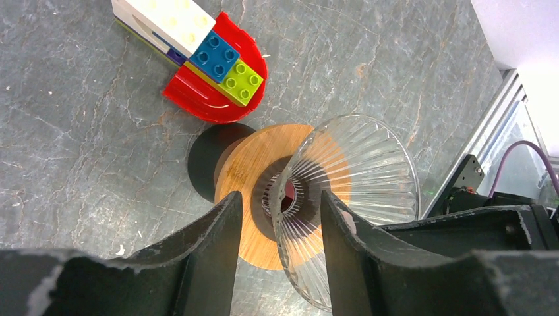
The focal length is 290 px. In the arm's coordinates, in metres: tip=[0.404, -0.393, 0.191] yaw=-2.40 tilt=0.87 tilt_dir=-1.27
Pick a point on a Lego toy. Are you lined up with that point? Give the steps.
Lego toy: at (214, 58)
Going straight down, the gripper lands at: (257, 183)
Gap right in the picture ≈ -0.005 m
Gap up in the picture ≈ 0.091 m
Picture right, in the arm's axes = (cos(yaw), sin(yaw)) = (cos(-2.40), sin(-2.40)) = (-0.737, -0.675)
Picture up, in the arm's axes = (-sin(yaw), cos(yaw)) = (0.675, -0.737)
Move = gap right × picture right + gap up × picture up = -0.005 × (-0.737, -0.675) + 0.091 × (0.675, -0.737) = (0.065, -0.064) m
Goal = tip + move = (0.404, -0.393) + (0.065, -0.064) = (0.469, -0.457) m
Distance to move = √(0.065² + (-0.064)²) = 0.091 m
Lined up (within 0.02 m)? 0.091 ≥ 0.02, so no
